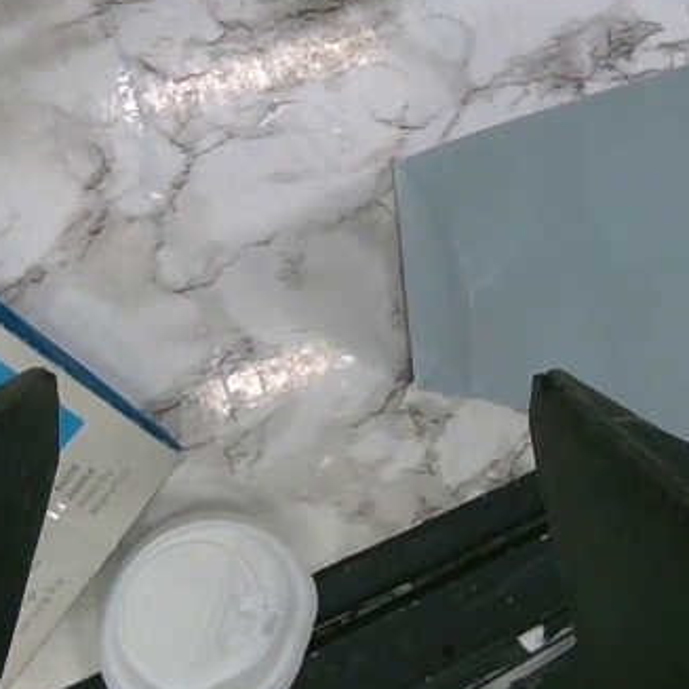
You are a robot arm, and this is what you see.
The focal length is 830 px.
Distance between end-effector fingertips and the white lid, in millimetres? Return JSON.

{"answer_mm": 244}

